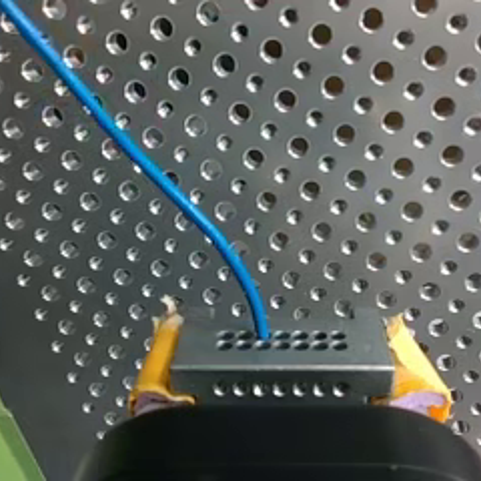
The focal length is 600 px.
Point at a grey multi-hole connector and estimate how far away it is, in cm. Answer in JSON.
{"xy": [321, 363], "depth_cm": 10.4}
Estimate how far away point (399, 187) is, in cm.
25.9
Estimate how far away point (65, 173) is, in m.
0.275
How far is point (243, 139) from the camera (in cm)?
25.8
